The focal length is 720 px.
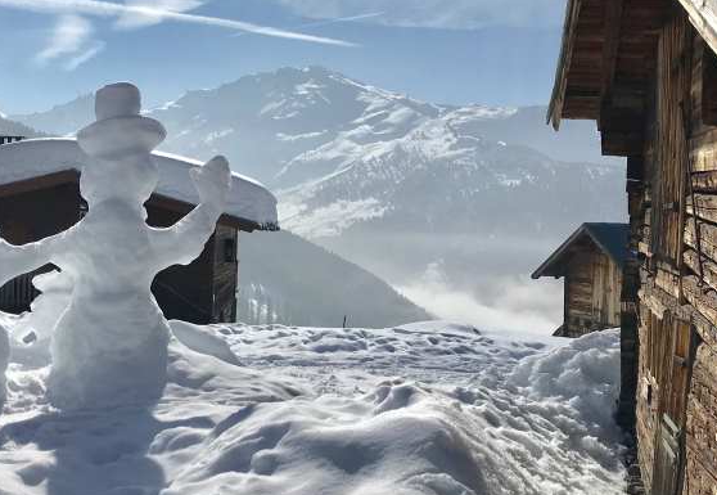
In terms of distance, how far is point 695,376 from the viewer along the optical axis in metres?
5.33

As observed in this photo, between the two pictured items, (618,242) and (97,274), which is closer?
(97,274)

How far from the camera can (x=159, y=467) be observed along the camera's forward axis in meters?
4.98

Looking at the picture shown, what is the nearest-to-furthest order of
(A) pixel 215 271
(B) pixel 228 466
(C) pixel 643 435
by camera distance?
1. (B) pixel 228 466
2. (C) pixel 643 435
3. (A) pixel 215 271

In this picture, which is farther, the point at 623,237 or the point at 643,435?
the point at 623,237

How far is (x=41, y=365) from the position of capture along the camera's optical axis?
8.07 meters

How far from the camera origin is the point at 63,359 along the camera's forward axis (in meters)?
6.61

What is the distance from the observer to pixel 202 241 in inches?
273

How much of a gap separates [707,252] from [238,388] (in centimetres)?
424

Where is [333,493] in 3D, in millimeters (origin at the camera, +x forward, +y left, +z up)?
(4246, 135, -1410)

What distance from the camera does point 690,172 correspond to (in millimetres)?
5549

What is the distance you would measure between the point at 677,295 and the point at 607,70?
310 centimetres

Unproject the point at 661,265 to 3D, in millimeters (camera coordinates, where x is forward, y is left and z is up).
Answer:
(6831, -2952, -174)

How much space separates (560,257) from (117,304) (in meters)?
14.9

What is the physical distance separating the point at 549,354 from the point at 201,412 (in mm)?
6507

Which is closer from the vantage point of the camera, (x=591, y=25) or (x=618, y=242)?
(x=591, y=25)

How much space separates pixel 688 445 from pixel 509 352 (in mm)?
7214

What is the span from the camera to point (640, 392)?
799cm

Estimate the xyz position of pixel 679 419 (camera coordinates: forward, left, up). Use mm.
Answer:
(5685, -2582, -1382)

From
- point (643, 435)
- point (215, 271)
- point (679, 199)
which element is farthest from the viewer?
point (215, 271)

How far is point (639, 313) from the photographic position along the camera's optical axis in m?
8.82

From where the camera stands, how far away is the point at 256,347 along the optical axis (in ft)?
39.3

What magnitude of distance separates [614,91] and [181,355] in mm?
5686
